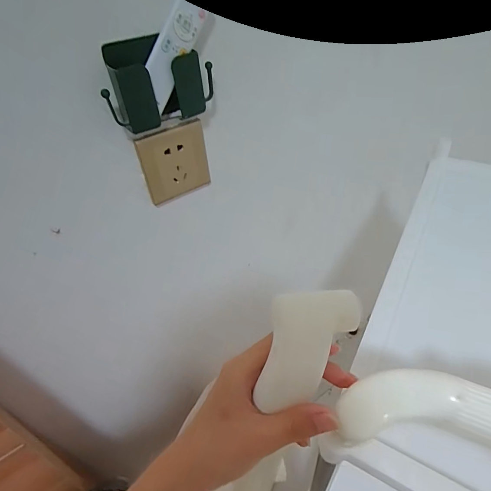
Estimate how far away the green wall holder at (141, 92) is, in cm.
36.1
